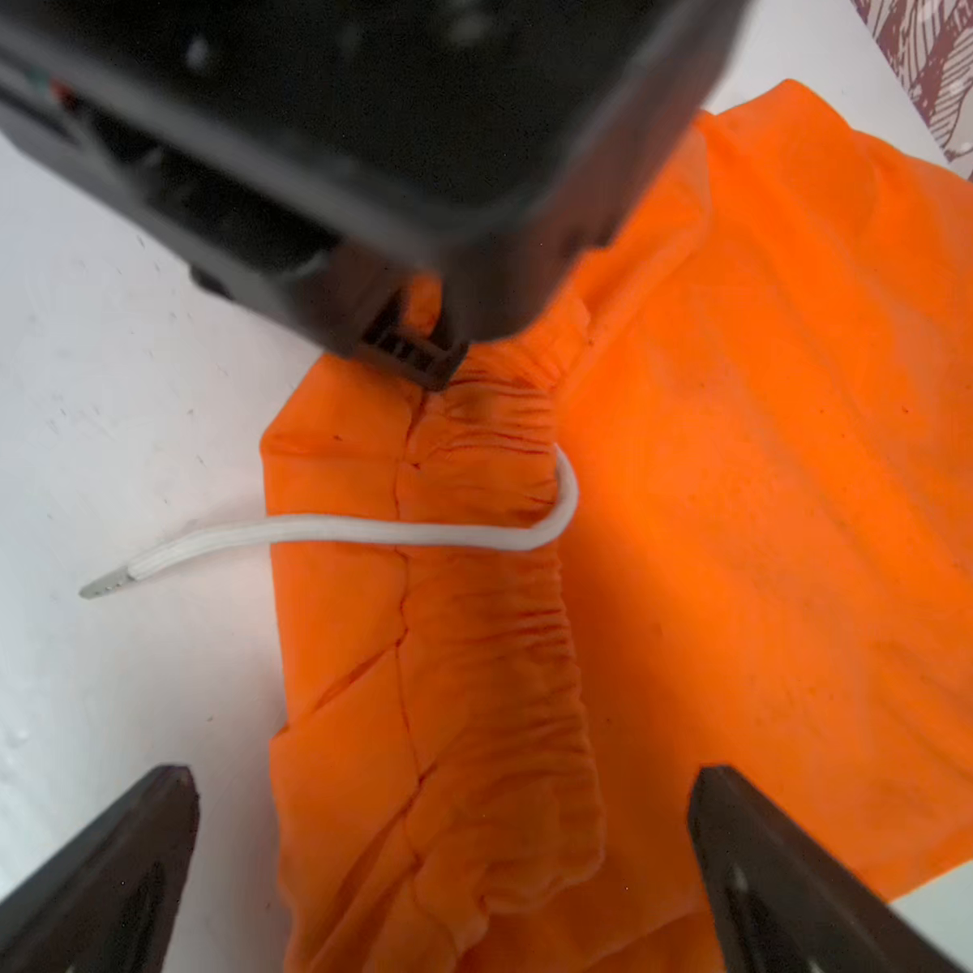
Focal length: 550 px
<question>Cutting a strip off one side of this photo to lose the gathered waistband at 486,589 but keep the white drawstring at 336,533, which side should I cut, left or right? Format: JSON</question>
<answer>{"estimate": "right"}</answer>
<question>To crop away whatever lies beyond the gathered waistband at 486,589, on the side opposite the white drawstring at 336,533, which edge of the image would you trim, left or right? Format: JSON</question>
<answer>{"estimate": "right"}</answer>
